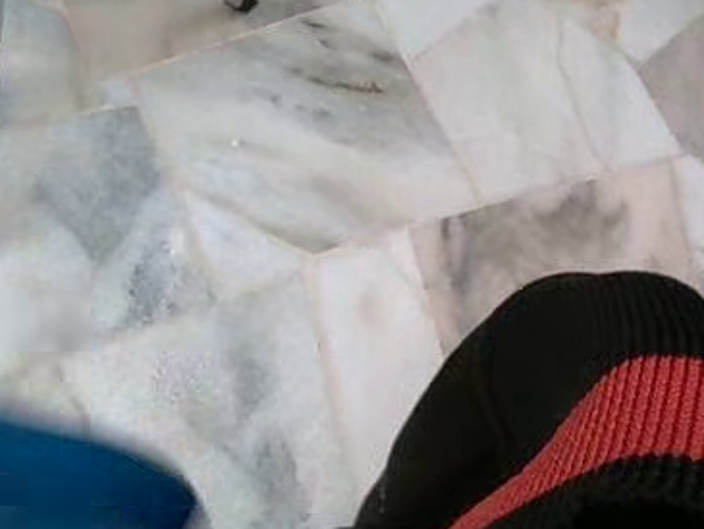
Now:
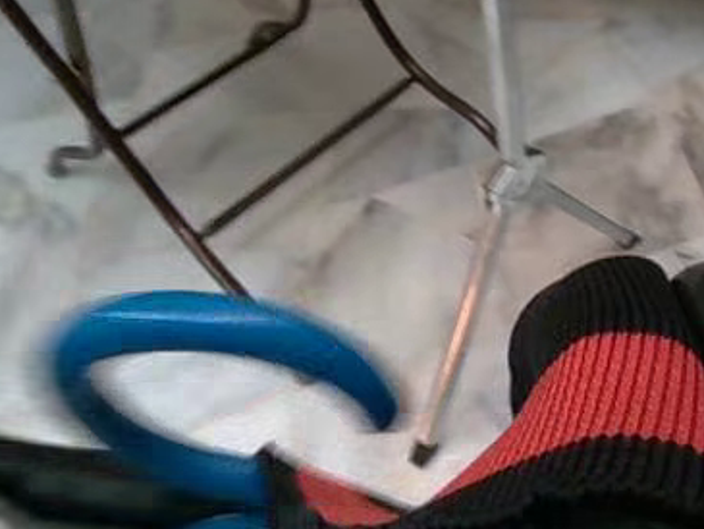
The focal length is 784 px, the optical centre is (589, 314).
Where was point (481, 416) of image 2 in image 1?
[42, 214]
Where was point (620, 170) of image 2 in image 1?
out of view
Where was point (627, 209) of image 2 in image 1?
out of view
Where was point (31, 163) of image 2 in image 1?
out of view
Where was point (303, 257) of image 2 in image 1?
out of view
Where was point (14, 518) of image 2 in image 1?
out of view
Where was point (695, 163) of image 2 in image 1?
out of view
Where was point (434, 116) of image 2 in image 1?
out of view
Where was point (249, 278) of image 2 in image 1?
out of view
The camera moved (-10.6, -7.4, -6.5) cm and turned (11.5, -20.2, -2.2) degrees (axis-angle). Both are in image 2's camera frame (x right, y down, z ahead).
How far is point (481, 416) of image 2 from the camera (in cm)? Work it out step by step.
Same point in image 1: (42, 214)
Lens distortion: small
Corrected for the turn = (42, 214) rotated by (-11.5, 20.2, 2.2) degrees = (386, 364)
Shift in x = 386 - 481 = -95 px
Pixels from centre = 386 - 589 = -203 px
Depth = (focal length * move right - pixels from centre * move ahead) / shift = (784 * (-10.6) - (-203) * (-6.5)) / (-95) = (-8310.4 - 1319.5) / (-95) = -9629.9 / (-95) = 101.4 cm
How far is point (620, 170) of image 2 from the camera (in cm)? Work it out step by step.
Same point in image 1: out of view, so can't triangulate
Depth by eye ~ 126.2 cm
